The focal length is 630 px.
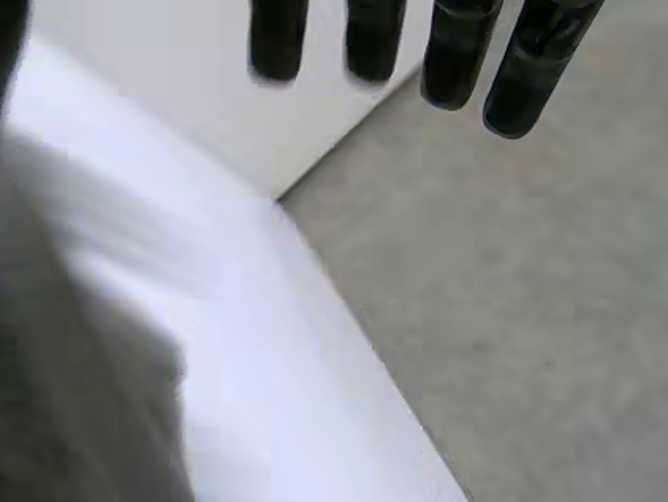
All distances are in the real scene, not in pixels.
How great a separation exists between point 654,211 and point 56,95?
56.3 centimetres

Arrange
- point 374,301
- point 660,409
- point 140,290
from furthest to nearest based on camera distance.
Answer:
point 374,301
point 660,409
point 140,290

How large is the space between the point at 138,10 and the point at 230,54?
118 millimetres

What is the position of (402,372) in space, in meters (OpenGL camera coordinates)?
(0.076, -0.137, -0.709)

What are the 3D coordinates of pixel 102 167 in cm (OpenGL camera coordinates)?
(-17.8, 6.5, -46.5)

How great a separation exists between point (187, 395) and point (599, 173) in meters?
0.520

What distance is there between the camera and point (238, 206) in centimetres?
70.0

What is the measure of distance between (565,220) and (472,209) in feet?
0.343

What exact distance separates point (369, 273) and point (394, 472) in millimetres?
317

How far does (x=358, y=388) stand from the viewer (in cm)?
58.6

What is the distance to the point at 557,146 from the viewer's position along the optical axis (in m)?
0.716

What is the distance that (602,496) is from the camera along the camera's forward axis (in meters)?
0.566

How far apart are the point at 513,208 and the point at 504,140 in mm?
91

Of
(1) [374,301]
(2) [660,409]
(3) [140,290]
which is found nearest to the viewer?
(3) [140,290]

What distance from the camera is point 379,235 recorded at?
80.0 centimetres

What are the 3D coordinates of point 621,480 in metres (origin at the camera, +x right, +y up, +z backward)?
(0.249, -0.200, -0.564)

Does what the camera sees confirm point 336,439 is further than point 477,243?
No

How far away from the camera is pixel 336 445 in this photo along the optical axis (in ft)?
1.470

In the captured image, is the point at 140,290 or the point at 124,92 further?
the point at 124,92

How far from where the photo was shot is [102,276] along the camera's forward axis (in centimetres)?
34.7

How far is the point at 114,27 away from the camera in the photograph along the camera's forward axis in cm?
61.4

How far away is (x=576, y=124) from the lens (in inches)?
28.15

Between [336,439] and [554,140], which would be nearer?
[336,439]
